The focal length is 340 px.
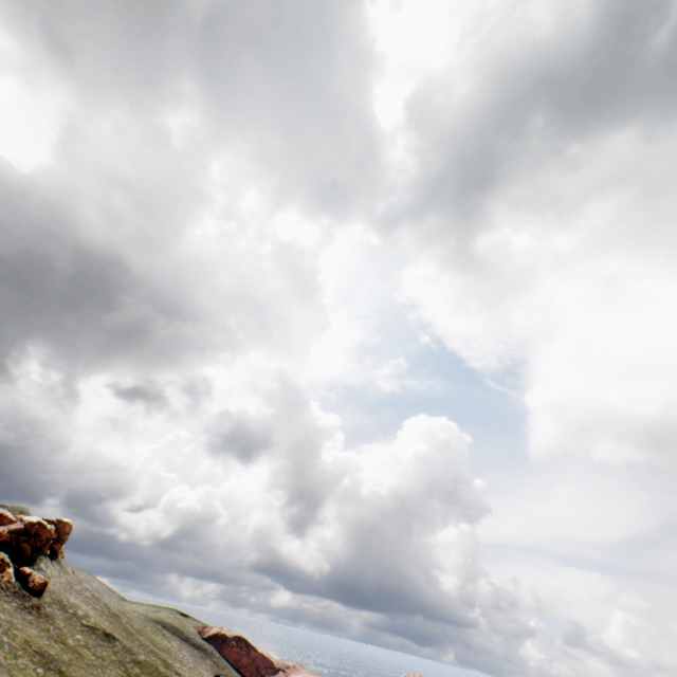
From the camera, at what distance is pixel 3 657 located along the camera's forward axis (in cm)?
3900

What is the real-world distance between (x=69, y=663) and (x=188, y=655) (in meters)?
42.7

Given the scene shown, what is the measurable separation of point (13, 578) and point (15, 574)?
3.90ft

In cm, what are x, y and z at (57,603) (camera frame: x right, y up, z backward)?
(-4867, -4592, -5866)

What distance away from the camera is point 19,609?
5066 centimetres

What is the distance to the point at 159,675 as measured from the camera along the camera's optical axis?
60938 millimetres

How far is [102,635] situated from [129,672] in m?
8.84

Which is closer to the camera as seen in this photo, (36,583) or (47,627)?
(47,627)

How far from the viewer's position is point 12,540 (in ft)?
198

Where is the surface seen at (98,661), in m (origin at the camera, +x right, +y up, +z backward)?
(-37.14, -50.09, -52.47)

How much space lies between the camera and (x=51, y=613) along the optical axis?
181 feet

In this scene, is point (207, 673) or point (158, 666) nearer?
point (158, 666)

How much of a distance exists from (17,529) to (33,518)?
4442mm

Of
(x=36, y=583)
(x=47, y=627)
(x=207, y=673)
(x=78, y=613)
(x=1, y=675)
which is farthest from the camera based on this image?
(x=207, y=673)

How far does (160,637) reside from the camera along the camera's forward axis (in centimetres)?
7831

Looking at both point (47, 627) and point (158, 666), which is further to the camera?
point (158, 666)

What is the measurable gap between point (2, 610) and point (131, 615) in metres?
41.6

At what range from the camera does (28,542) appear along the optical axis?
62438mm

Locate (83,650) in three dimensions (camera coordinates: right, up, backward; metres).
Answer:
(-39.48, -48.14, -52.31)

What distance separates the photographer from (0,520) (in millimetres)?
62094

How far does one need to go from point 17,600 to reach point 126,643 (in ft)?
74.7

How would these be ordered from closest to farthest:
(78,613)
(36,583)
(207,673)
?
1. (36,583)
2. (78,613)
3. (207,673)

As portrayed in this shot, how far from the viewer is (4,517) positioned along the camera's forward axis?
206 ft
